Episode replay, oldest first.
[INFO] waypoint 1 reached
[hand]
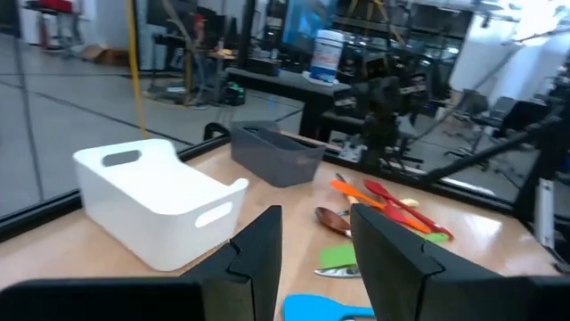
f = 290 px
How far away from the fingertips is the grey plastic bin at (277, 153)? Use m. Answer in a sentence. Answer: The grey plastic bin at (277, 153) lies roughly 0.436 m from the fingertips.
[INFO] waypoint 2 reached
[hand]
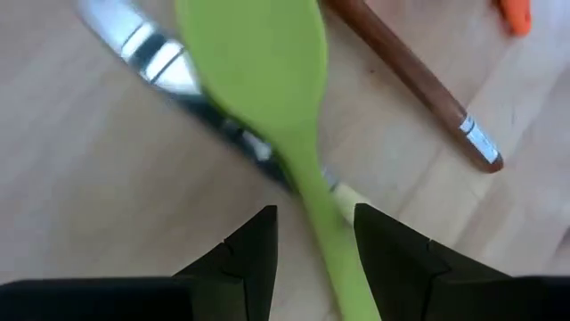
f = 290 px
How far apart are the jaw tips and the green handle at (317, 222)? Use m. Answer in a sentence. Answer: From the end effector fingertips to the green handle at (317, 222) it is 0.005 m.
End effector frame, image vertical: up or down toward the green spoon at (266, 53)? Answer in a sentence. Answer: Seen from the hand camera, aiming at the green spoon at (266, 53) calls for a shift up.
